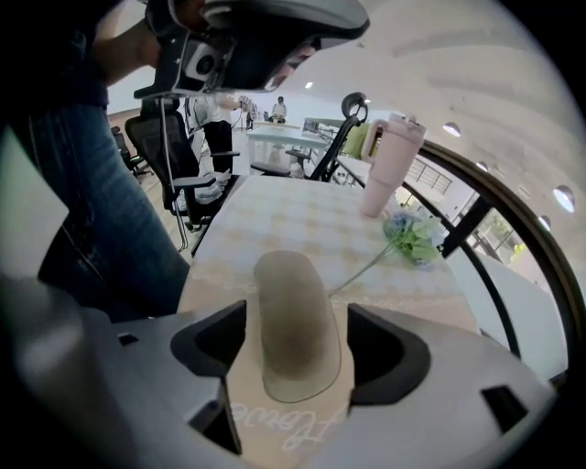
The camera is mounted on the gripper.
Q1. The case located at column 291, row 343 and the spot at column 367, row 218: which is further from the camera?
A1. Farther: the spot at column 367, row 218

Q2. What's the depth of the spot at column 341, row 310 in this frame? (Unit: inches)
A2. The camera is 7.0 in from the spot at column 341, row 310.

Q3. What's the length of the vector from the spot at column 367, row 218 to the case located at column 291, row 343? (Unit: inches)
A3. Roughly 13.7 in.

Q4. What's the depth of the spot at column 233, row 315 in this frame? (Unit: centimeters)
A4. 6.8 cm, roughly.

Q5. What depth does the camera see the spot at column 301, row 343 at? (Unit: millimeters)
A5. I'd say 122 mm.

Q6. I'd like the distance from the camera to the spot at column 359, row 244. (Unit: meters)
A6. About 0.277 m from the camera.

